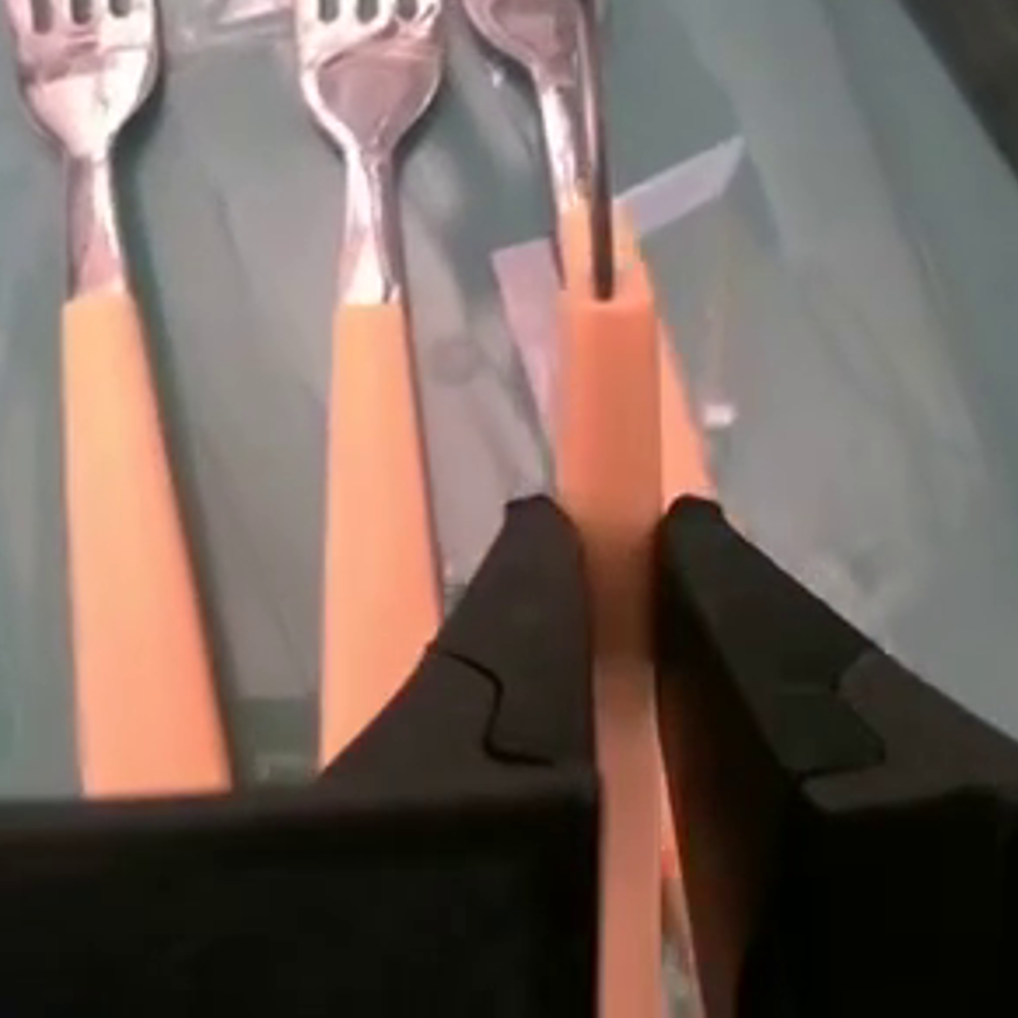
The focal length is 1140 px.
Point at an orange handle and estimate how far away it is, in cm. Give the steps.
Location: (379, 557)
Edge pixels: (327, 531), (432, 531)
Size in pixels = 432 − 327 = 105 px
Actual size ≈ 1.4 cm
Distance = focal length × actual size / size in pixels = 1140 × 1.4 / 105 = 15.2 cm
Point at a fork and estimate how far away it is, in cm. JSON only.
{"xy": [85, 15], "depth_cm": 18.5}
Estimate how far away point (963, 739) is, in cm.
6.4
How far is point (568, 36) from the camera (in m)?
0.180
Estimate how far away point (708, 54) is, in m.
0.185
